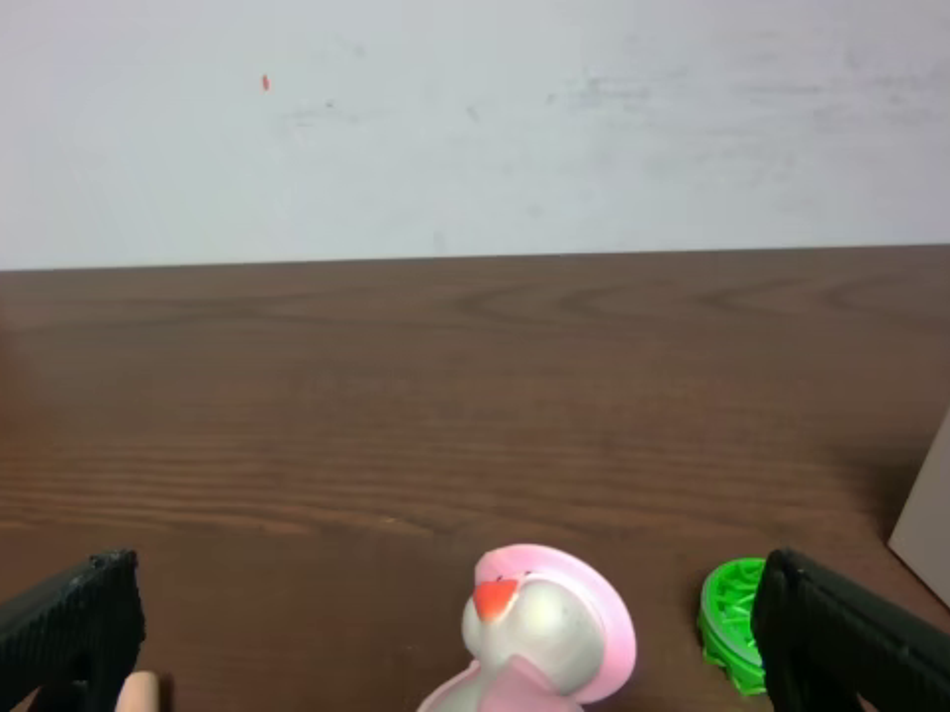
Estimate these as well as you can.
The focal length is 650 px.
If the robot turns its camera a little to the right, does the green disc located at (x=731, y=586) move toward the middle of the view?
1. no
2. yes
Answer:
2
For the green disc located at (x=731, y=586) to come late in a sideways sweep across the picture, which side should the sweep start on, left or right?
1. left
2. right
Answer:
1
